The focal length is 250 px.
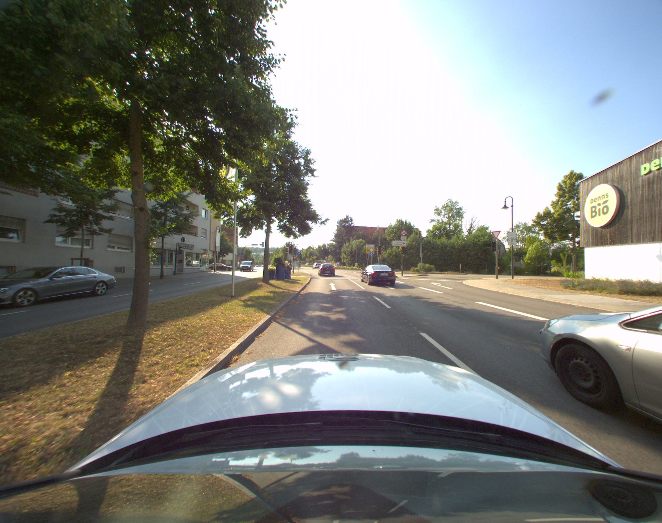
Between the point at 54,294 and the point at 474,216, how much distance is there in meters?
78.6

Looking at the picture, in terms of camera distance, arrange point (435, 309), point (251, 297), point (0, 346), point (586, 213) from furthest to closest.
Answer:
1. point (586, 213)
2. point (251, 297)
3. point (435, 309)
4. point (0, 346)

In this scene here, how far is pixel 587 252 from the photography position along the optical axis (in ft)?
65.7

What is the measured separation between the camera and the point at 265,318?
6329mm

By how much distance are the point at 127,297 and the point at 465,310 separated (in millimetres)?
13981

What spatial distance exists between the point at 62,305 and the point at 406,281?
19.5 meters

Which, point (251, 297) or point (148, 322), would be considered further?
point (251, 297)

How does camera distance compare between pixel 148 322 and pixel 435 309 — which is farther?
pixel 435 309

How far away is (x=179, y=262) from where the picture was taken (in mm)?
29217

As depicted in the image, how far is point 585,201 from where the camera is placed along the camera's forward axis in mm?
19984

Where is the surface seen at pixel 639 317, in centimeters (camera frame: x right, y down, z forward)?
(300, 56, 245)

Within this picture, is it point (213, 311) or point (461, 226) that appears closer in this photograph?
point (213, 311)

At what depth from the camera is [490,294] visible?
11.8 metres

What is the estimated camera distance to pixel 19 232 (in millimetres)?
14298

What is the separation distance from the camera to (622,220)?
1653 centimetres

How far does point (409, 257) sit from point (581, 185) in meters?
27.3

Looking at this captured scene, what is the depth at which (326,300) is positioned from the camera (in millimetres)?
9972

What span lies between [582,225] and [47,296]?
33.5 meters

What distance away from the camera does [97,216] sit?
586 inches

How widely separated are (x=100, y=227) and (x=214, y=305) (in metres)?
13.4

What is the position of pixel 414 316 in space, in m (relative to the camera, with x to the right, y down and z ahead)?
(2.18, 1.54, 6.84)

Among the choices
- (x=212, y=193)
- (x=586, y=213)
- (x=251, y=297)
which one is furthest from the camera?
(x=586, y=213)

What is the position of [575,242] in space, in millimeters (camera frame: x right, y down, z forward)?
(21712, -1572, 22408)
